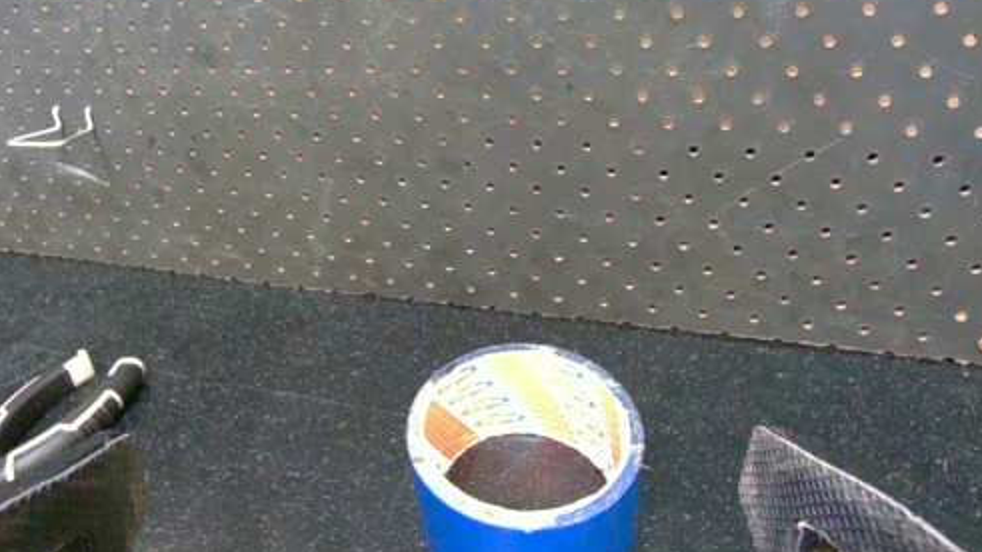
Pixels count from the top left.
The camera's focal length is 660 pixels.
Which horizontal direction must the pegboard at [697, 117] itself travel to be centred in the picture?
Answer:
left
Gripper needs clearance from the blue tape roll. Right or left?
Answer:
left
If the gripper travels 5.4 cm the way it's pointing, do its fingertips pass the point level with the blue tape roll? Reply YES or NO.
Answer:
NO
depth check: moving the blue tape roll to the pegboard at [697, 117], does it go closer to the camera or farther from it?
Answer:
farther
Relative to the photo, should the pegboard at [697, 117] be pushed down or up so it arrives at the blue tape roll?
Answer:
down
